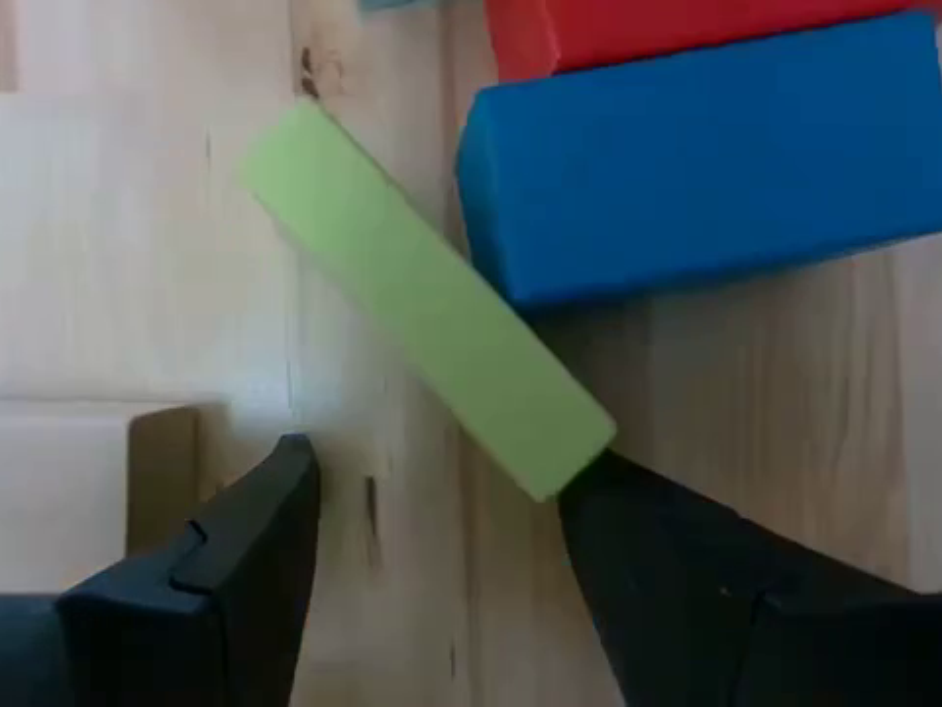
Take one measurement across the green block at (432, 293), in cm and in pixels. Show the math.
Real span ≈ 1.3 cm
Edge pixels: (389, 333), (466, 263)
Apparent span = sqrt((466 - 389)^2 + (333 - 263)^2) = 104 px
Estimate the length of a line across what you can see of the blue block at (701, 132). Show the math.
Real span ≈ 2.8 cm
Edge pixels: (687, 52), (728, 276)
Apparent span = sqrt((728 - 687)^2 + (276 - 52)^2) = 228 px
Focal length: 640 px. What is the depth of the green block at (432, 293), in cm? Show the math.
Distance = focal length * real span / apparent span = 640 * 1.3 / 104 = 8.0 cm
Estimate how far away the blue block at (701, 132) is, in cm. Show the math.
Distance = focal length * real span / apparent span = 640 * 2.8 / 228 = 7.9 cm
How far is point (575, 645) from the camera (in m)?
0.10
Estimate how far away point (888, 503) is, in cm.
10.5
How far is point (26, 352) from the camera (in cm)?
10.4
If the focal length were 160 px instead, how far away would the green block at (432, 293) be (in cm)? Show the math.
Distance = focal length * real span / apparent span = 160 * 1.3 / 104 = 2.0 cm
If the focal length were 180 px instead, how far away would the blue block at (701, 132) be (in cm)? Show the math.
Distance = focal length * real span / apparent span = 180 * 2.8 / 228 = 2.2 cm
